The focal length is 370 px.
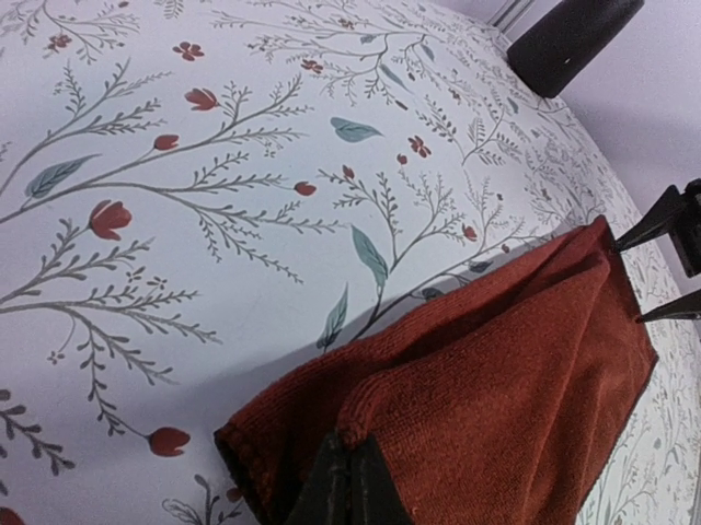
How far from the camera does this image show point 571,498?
12.8cm

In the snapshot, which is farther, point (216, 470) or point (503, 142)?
point (503, 142)

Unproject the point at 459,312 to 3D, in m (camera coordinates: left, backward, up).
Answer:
(-0.048, -0.156, -0.024)

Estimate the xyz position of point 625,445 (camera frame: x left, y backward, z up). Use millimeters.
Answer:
(-202, -194, -137)

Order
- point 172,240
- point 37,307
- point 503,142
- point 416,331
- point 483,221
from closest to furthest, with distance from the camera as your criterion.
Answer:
point 37,307 → point 172,240 → point 416,331 → point 483,221 → point 503,142

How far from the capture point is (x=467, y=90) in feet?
0.994

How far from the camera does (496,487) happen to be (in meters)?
0.121

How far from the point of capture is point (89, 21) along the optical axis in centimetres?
13.9

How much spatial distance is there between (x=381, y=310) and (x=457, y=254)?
0.062 metres

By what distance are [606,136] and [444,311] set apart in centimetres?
61.8

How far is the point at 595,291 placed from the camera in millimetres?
211

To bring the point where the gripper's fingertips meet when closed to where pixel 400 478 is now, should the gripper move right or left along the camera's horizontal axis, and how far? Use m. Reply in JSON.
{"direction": "right", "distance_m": 0.017}

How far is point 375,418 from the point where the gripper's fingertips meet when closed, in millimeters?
17

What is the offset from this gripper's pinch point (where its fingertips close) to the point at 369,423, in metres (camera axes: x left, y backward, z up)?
(-0.006, -0.013, 0.001)

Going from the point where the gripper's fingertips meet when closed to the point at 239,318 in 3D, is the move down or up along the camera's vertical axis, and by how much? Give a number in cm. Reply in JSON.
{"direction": "up", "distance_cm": 3.2}

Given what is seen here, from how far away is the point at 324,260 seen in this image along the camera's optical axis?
144 millimetres

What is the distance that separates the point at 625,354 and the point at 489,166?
0.568 feet

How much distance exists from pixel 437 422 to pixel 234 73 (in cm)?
18.3

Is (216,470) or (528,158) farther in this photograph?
(528,158)

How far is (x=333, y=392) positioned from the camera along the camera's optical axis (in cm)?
11.4

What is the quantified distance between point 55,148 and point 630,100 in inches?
29.11

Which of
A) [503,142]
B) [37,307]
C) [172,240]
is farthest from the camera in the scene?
[503,142]

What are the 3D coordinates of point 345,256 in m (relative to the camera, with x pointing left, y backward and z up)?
(0.001, -0.150, 0.000)

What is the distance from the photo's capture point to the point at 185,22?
0.562 feet

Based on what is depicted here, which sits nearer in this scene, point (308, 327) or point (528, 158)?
point (308, 327)

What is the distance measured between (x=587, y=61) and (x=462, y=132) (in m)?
0.319

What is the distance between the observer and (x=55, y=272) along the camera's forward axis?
0.092m
